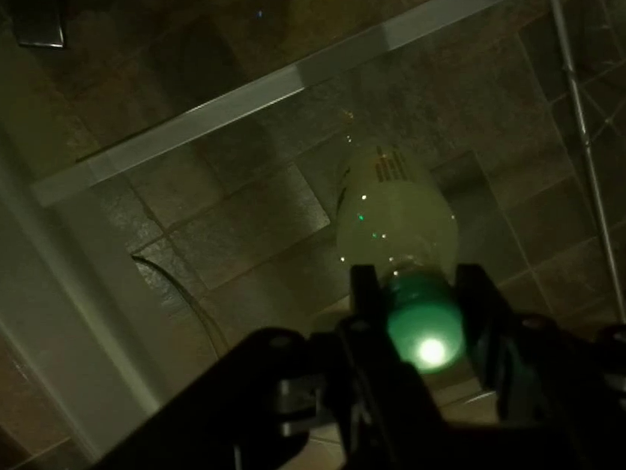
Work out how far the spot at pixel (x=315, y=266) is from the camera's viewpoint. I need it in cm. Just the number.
115.7

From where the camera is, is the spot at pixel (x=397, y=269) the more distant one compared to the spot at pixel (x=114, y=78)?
No.

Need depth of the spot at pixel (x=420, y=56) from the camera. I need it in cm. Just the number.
100.3

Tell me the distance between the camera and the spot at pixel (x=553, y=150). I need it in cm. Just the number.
106.6

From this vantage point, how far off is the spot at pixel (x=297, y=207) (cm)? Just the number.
110.8

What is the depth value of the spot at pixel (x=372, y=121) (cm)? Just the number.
104.7

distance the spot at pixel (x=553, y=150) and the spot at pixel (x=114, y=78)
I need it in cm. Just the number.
84.0

